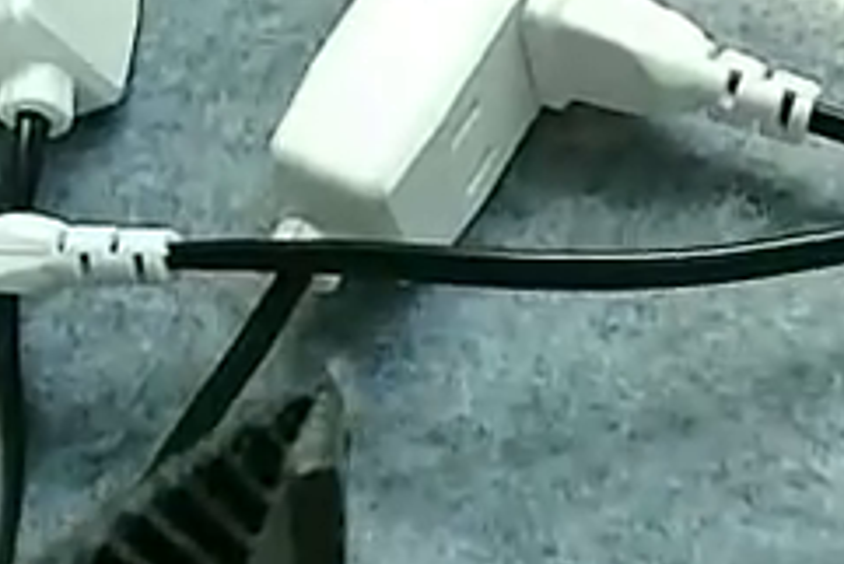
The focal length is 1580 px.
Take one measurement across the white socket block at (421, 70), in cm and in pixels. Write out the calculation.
True size ~ 3.0 cm
Edges: (340, 22), (524, 132)
Size in pixels = sqrt((524 - 340)**2 + (132 - 22)**2) = 214 px
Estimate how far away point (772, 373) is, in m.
0.20
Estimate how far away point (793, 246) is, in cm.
18.8
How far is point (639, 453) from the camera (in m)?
0.20
